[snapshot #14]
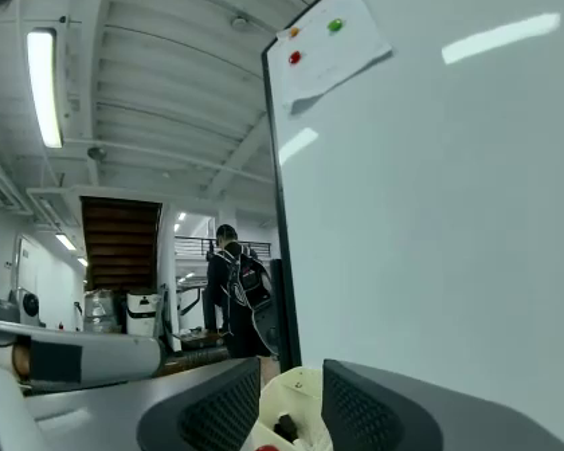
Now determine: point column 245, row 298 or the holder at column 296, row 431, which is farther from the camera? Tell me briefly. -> Point column 245, row 298, I'd say.
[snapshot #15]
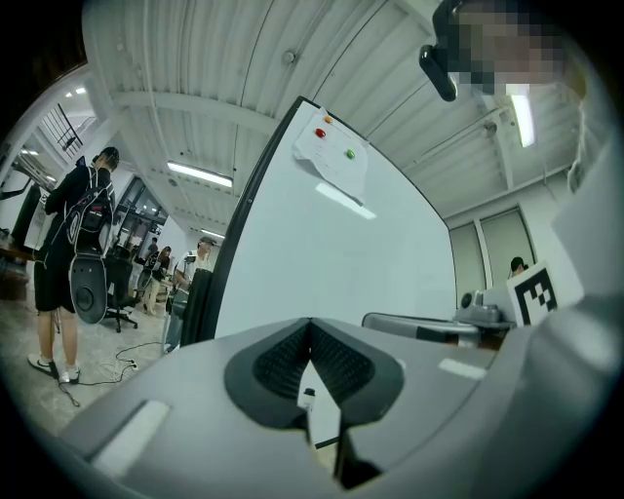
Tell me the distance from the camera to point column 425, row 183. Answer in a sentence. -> That's 1.70 m.
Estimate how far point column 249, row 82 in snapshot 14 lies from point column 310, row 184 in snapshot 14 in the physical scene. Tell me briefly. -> Best guess: 1.86 m.
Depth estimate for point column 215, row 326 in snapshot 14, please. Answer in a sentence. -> The depth is 1.87 m.
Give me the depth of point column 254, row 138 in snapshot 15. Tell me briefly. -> Roughly 1.52 m.
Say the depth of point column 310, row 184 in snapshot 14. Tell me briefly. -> Depth: 0.29 m.
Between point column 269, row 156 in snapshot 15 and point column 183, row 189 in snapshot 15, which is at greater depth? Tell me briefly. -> Point column 183, row 189 in snapshot 15, I'd say.
